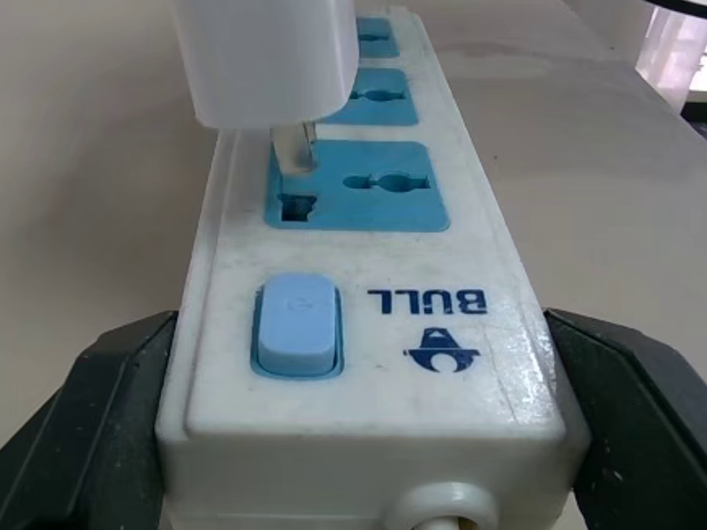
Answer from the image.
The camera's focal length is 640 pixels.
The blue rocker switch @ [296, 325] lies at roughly 89 millimeters from the camera.
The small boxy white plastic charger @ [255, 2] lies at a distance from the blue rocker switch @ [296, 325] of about 42 millimeters.
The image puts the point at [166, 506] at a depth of 86 millimeters.
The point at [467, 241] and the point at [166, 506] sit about 64 millimeters from each other.
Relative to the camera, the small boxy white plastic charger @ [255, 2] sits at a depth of 79 millimeters.
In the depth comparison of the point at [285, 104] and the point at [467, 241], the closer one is the point at [285, 104].
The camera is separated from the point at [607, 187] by 189 millimeters.
